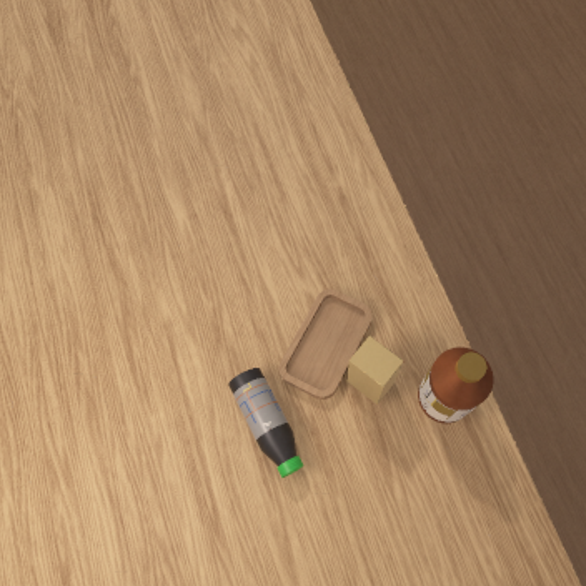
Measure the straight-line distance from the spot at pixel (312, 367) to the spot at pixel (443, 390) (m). 0.194 metres
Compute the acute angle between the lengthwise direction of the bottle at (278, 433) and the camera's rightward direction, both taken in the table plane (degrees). 63 degrees
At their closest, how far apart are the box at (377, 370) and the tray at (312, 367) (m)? 0.007 metres
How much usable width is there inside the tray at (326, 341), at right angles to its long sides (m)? 0.063 metres
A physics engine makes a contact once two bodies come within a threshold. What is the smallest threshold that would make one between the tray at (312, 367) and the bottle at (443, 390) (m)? 0.095 metres
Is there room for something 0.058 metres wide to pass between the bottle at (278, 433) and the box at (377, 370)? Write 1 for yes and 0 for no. 1
